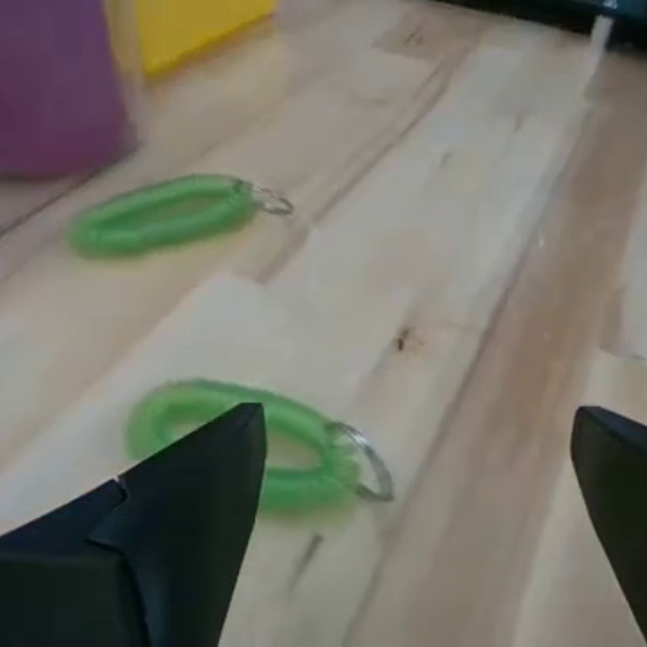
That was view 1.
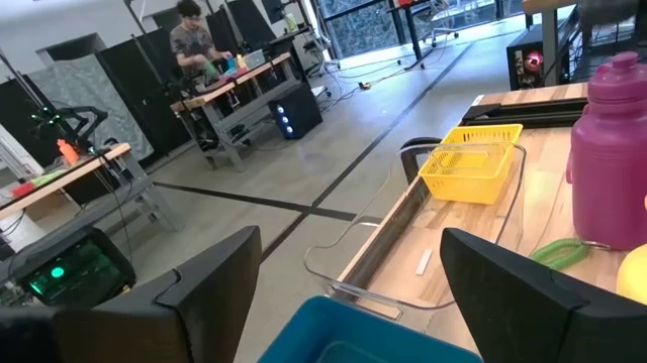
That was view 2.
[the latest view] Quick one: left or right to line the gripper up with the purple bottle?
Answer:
right
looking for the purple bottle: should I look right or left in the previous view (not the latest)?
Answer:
left
